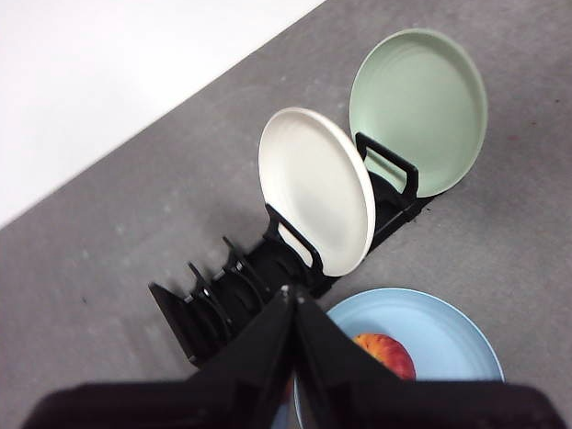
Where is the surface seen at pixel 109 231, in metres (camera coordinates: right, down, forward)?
(-0.285, 0.027, 0.684)

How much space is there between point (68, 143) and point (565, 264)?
0.772 metres

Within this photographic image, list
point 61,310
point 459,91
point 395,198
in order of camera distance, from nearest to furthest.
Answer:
point 459,91 → point 395,198 → point 61,310

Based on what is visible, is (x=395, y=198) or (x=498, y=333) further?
(x=395, y=198)

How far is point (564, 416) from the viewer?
1.211 feet

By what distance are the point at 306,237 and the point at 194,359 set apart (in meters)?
0.195

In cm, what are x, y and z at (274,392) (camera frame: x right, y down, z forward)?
(-0.3, 4.0, 9.3)

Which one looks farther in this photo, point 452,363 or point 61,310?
point 61,310

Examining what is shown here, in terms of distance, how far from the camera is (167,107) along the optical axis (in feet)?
2.706

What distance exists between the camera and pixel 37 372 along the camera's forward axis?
0.565 metres

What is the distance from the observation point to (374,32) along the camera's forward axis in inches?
31.00

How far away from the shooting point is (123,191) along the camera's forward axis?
0.732 meters

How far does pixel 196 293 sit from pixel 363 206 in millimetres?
251

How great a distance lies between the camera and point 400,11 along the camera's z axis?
2.634 ft

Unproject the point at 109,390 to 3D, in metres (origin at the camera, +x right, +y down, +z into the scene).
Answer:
(-0.024, 0.024, 0.057)

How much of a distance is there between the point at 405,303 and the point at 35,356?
50.0 cm

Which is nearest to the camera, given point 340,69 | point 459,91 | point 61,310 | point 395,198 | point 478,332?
point 478,332

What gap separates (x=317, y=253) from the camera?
477mm

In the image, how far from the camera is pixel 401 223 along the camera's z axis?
0.533 m

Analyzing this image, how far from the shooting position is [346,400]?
0.062 meters

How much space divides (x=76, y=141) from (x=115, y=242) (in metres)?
0.225

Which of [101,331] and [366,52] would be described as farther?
[366,52]

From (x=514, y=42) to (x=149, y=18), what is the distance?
0.594 m
